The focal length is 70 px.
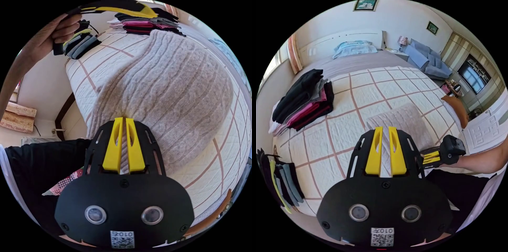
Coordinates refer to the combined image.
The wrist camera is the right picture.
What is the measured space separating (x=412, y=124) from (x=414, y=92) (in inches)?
11.22

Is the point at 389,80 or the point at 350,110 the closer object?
the point at 350,110

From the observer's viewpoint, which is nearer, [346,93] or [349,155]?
[349,155]

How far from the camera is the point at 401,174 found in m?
0.06

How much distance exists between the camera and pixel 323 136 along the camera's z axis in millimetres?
270

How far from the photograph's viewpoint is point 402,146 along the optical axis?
0.281 ft

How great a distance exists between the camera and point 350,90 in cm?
39.0

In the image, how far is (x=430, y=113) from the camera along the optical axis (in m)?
0.41

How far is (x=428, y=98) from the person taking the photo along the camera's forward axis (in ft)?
1.54

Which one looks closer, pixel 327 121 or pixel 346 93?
pixel 327 121

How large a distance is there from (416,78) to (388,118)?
56.9 centimetres

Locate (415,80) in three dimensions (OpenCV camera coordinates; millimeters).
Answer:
(296, -433, 546)

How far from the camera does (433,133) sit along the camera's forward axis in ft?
1.16

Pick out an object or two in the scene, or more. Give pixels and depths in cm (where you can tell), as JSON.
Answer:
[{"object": "sweater", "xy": [403, 118], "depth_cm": 34.2}, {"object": "pillow", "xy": [354, 48]}, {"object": "bed", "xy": [361, 92], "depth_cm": 39.3}]

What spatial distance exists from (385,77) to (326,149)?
59.1cm

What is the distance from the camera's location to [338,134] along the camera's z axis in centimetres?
28.5

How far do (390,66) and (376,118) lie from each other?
0.68m

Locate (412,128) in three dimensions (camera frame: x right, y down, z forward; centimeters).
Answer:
(14.0, 0.1, 33.4)
